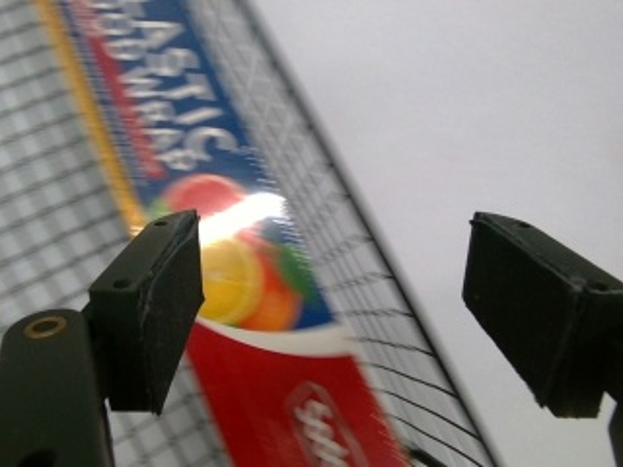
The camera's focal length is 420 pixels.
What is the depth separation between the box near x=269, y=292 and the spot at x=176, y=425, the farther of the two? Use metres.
~0.042 metres
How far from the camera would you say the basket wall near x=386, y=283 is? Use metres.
~0.217 metres
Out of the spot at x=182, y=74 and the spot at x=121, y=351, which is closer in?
The spot at x=121, y=351
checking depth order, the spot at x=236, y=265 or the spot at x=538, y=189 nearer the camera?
The spot at x=236, y=265
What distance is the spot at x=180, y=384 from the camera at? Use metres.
~0.188 metres
